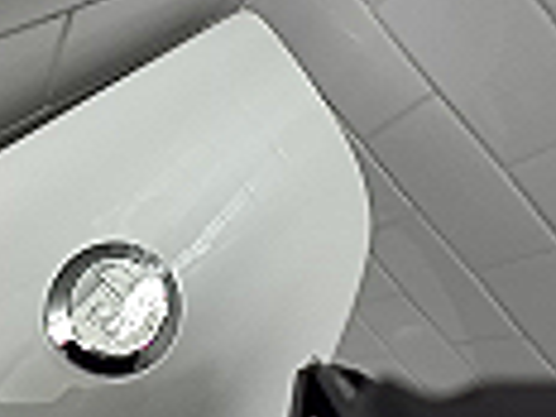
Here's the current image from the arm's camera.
Question: In the actual world, pixel column 198, row 218 is how far from pixel column 203, row 304 (cm)?
Answer: A string stretched from pixel column 198, row 218 to pixel column 203, row 304 would measure 4.7 cm.

Question: What's the camera depth reading for pixel column 443, row 98 (cm)?
Answer: The photo places pixel column 443, row 98 at a depth of 33.5 cm.

Question: Could you tell me how far apart pixel column 553, row 26 and pixel column 347, row 299 really are (cm)?
Answer: Straight-line distance, pixel column 553, row 26 to pixel column 347, row 299: 20.9 cm.

Question: farther from camera: pixel column 266, row 194 or pixel column 203, row 304?
Answer: For pixel column 266, row 194 versus pixel column 203, row 304, the deeper object is pixel column 266, row 194.

Question: Is it pixel column 198, row 218 or pixel column 347, row 299 that's closer to the camera?
Answer: Pixel column 198, row 218 and pixel column 347, row 299 differ in depth, and the closer of them is pixel column 198, row 218.

Question: Straight-line distance, pixel column 443, row 98 to pixel column 299, row 208 (cm)?
Answer: The distance of pixel column 443, row 98 from pixel column 299, row 208 is about 15.0 cm.

Question: Report the depth value at pixel column 553, row 26. (Unit: cm)
Answer: From the viewpoint of this photo, pixel column 553, row 26 is 27.7 cm away.

Question: Looking at this photo, what's the depth of pixel column 299, row 208 (cm)?
Answer: The camera sees pixel column 299, row 208 at a depth of 27.4 cm.

